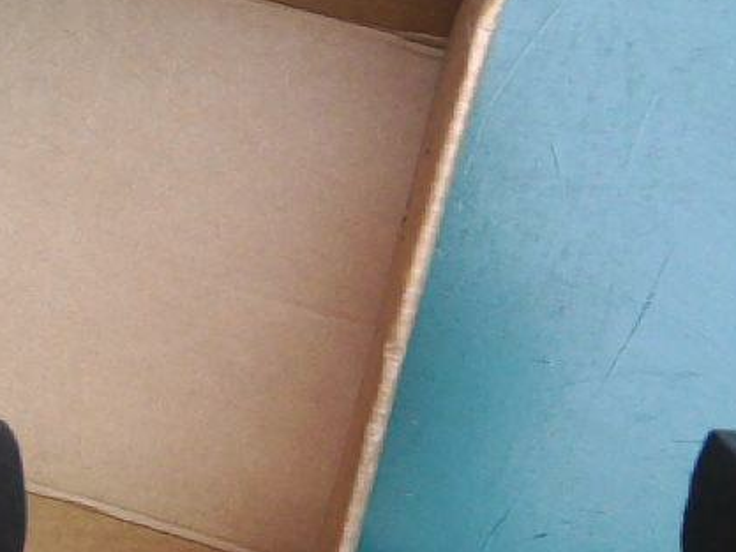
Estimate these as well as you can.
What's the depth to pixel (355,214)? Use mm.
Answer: 284 mm.
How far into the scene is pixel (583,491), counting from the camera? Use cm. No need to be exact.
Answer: 28 cm.
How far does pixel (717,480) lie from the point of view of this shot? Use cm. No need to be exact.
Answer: 12 cm.
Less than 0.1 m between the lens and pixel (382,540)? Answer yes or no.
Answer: No.
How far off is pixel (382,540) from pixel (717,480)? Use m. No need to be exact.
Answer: 0.19 m.
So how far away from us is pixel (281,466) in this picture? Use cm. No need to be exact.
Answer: 29 cm.
